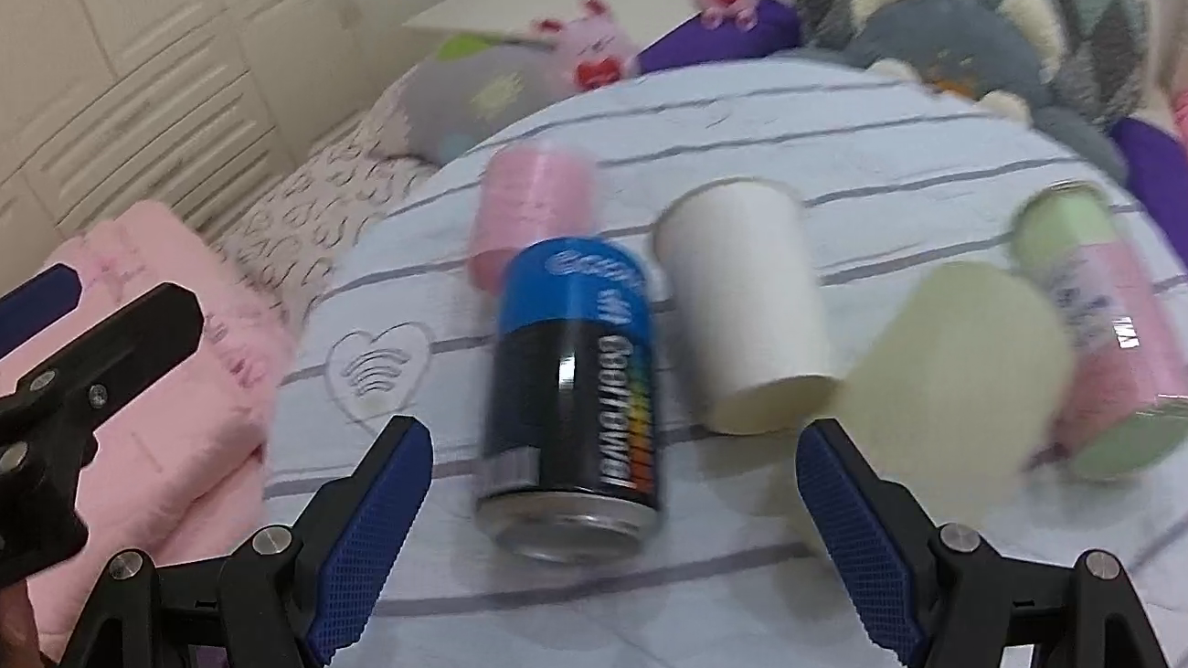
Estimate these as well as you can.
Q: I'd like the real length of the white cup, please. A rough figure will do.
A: Roughly 4 inches.
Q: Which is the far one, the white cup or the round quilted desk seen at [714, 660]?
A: The white cup, it's more distant.
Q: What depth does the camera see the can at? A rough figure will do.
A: 7 inches from the camera.
